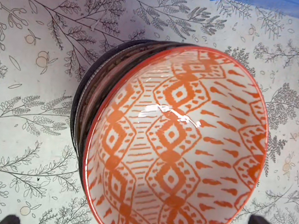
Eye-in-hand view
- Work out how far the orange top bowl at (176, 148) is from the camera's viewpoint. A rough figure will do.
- 21 cm
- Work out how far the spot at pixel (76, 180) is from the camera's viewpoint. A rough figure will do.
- 26 cm
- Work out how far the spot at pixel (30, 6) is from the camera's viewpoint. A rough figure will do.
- 21 cm
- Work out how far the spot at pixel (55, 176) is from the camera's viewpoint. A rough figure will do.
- 25 cm
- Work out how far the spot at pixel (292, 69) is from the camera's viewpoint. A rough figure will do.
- 35 cm
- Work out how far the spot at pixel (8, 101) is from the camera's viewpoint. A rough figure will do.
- 22 cm
